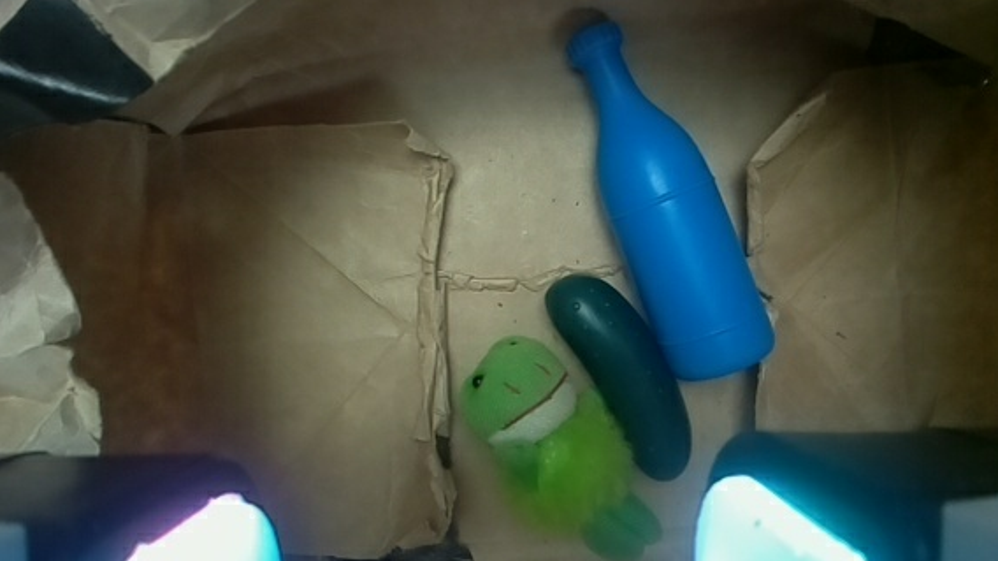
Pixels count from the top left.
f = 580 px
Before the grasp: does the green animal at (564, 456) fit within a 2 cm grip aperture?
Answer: no
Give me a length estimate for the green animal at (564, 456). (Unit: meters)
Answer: about 0.075 m
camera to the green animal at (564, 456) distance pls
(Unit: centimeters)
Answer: about 16.7 cm
